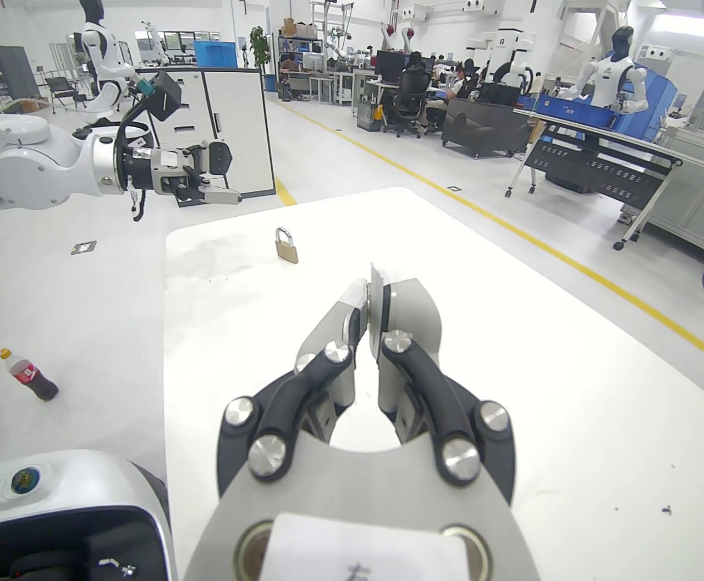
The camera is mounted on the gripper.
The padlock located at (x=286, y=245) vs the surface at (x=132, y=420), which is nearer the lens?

Closer: the padlock located at (x=286, y=245)

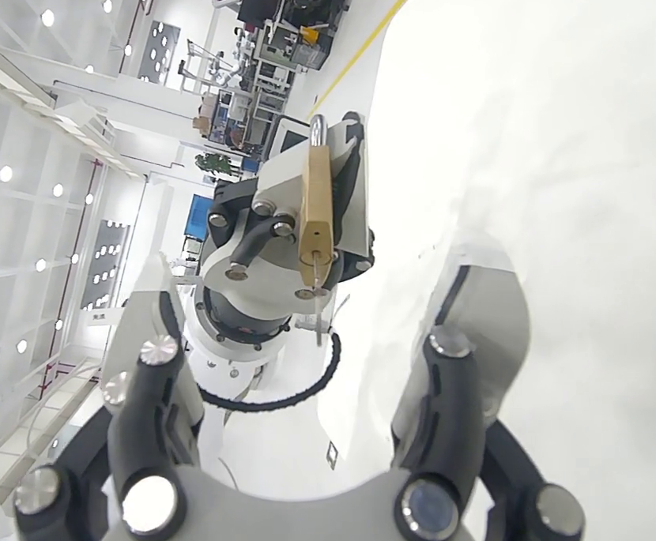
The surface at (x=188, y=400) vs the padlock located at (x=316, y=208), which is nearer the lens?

Closer: the surface at (x=188, y=400)

